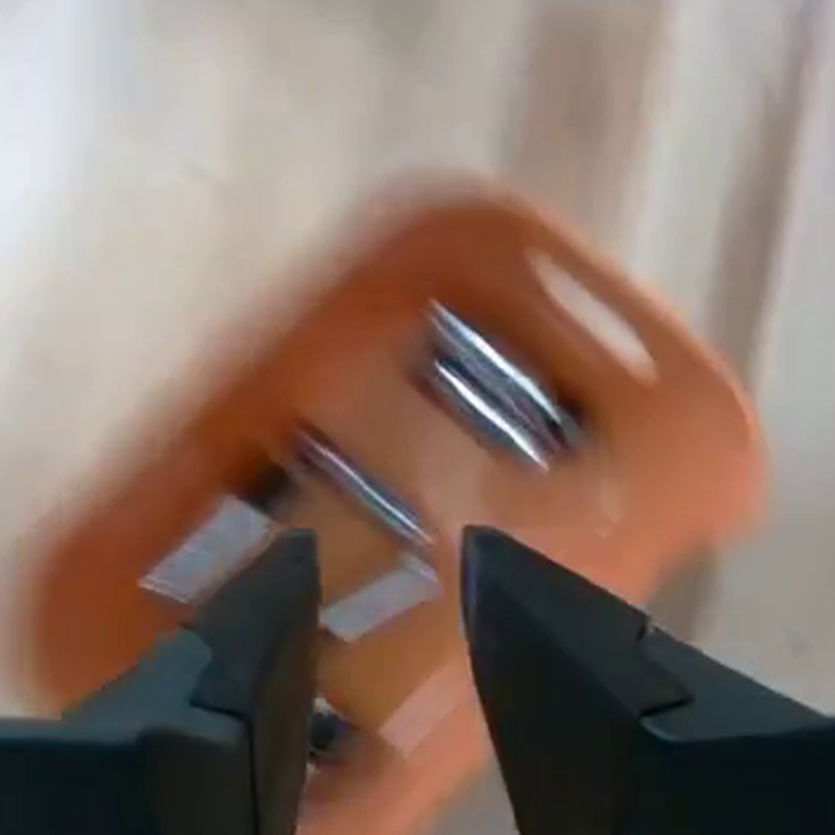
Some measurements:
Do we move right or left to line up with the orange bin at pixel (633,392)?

right

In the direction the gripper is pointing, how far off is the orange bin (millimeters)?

79 millimeters

